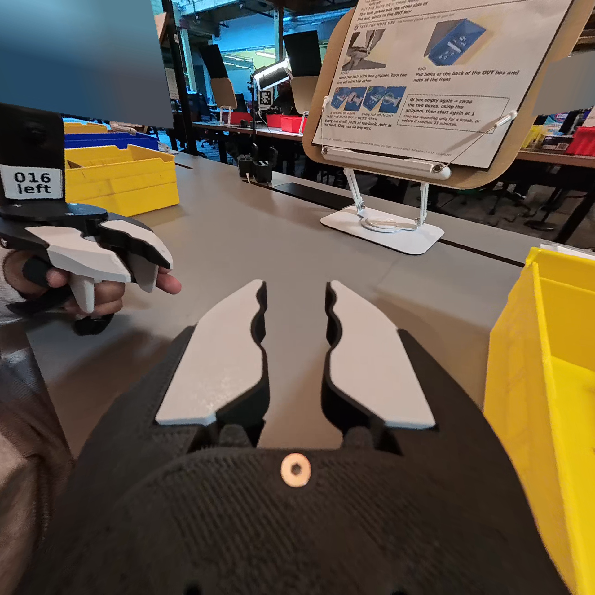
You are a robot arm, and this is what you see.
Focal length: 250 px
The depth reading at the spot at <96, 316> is 10.0 inches.
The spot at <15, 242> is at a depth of 6.9 inches.
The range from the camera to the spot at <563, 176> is 49.3 inches.
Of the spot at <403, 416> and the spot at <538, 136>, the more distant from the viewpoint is the spot at <538, 136>.
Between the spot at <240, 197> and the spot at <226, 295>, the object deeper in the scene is the spot at <240, 197>.
